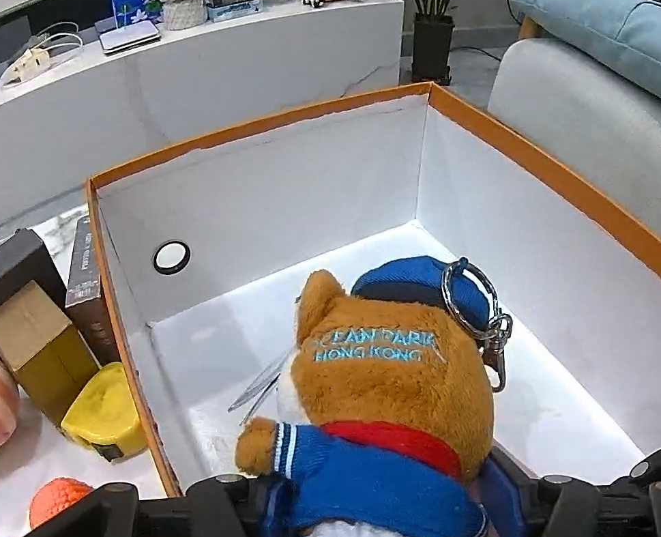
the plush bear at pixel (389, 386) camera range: 117mm
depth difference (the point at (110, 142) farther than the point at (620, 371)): 936mm
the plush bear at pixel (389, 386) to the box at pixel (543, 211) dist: 169mm
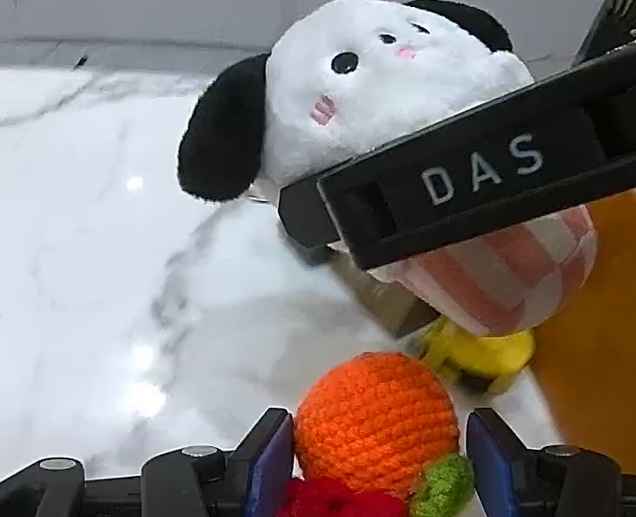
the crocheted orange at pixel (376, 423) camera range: 128mm
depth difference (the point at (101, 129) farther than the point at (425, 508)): 244mm
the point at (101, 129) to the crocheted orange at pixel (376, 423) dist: 297mm
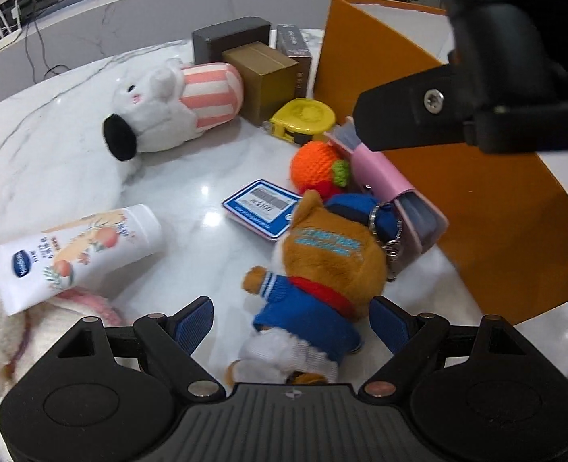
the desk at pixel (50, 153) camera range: 229mm
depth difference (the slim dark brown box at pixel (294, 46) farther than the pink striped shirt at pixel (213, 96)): 42mm
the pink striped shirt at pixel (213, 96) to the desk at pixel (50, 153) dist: 188mm
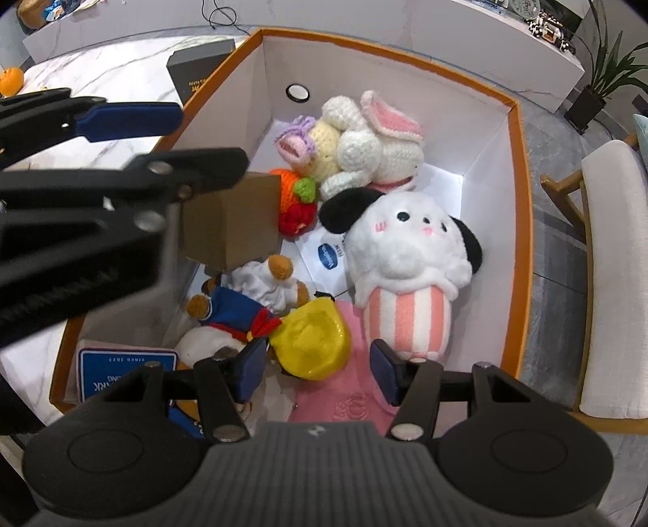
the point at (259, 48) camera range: 188mm
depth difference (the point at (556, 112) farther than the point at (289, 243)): 654mm
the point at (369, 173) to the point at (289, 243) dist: 78mm
